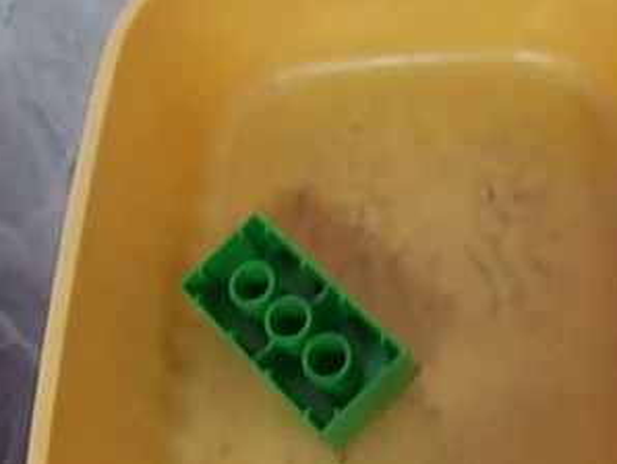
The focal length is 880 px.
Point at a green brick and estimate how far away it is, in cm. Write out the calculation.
Pixel: (301, 332)
Edges: (217, 249), (380, 411)
Apparent span = sqrt((380 - 217)**2 + (411 - 249)**2) = 230 px
Real span ~ 6.5 cm
Depth = focal length * real span / apparent span = 880 * 6.5 / 230 = 24.9 cm
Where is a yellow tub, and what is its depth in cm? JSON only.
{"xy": [462, 100], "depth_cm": 27.2}
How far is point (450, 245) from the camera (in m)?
0.257
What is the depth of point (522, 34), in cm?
26.1
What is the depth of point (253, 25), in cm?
26.7
